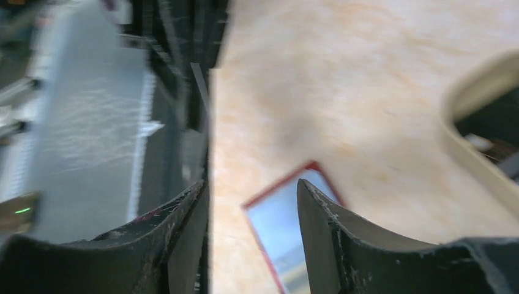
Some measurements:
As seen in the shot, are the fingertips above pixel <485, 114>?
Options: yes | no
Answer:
no
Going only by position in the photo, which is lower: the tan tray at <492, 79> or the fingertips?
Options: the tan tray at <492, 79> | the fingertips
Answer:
the fingertips
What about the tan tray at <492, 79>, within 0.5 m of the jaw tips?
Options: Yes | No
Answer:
Yes
